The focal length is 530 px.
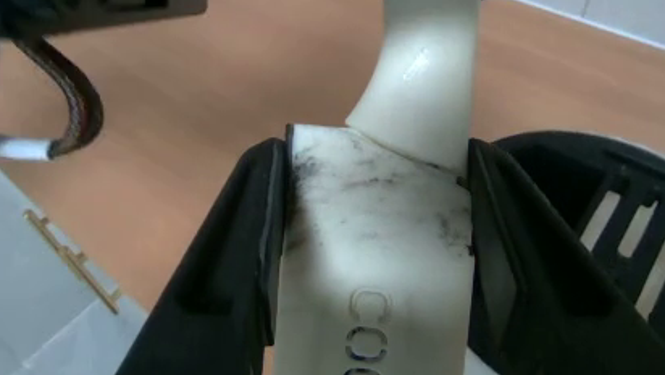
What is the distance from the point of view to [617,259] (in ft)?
0.772

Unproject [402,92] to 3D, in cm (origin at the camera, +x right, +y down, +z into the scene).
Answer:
(1.6, -2.2, 12.2)

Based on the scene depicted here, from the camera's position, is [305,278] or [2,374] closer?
[305,278]

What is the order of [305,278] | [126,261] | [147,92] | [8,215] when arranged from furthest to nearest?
[8,215] → [147,92] → [126,261] → [305,278]

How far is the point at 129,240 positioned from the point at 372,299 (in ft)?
1.495

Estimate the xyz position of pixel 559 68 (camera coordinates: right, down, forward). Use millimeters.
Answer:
(277, -145, 637)

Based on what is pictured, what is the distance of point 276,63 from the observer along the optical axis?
70.3 cm

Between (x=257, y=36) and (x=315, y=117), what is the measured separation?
21.1 cm

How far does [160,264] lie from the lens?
0.500 m

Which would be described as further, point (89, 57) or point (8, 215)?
point (8, 215)

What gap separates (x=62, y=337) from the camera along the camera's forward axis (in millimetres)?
1309

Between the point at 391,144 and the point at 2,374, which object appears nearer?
the point at 391,144

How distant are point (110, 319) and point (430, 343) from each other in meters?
1.377

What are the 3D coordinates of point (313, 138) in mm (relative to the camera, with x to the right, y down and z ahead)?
(-4, -12, 125)

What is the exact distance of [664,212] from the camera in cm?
24.6

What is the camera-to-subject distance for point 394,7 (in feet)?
0.398

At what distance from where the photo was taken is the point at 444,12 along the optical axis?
12.0 cm

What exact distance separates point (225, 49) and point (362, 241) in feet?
2.200

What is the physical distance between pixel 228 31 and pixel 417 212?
0.709 metres

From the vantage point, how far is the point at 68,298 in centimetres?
123.0

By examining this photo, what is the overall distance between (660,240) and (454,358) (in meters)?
0.169

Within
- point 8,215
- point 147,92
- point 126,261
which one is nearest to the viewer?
point 126,261

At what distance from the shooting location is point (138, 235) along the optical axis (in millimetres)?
527
